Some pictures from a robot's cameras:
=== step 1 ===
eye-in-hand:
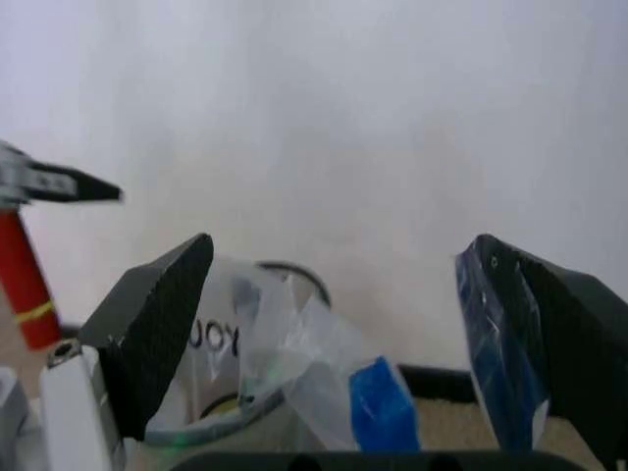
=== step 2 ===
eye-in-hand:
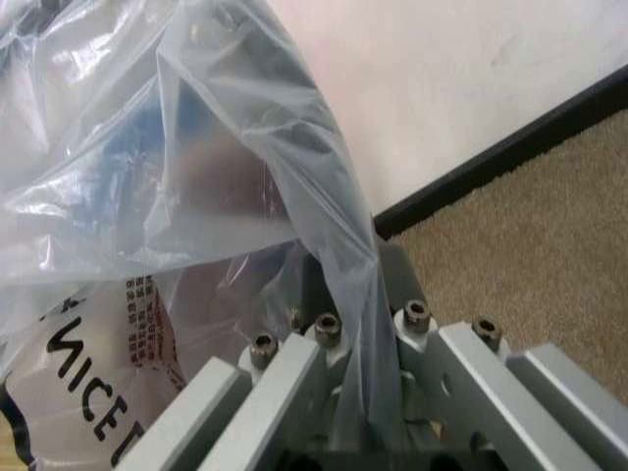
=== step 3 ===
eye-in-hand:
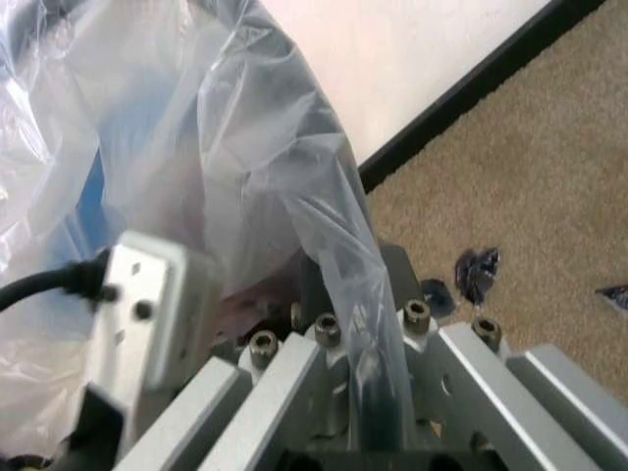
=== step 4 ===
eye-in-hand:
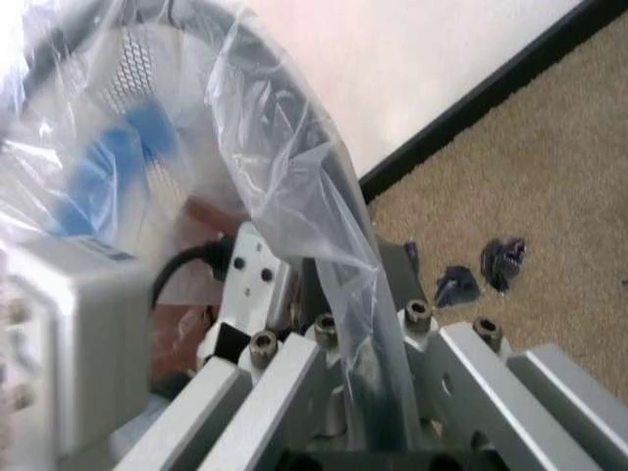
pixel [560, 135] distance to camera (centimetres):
44
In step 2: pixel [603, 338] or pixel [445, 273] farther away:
pixel [445, 273]
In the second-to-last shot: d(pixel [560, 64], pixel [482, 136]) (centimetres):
12
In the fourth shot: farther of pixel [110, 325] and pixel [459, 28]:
pixel [459, 28]
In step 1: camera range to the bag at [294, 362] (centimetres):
24
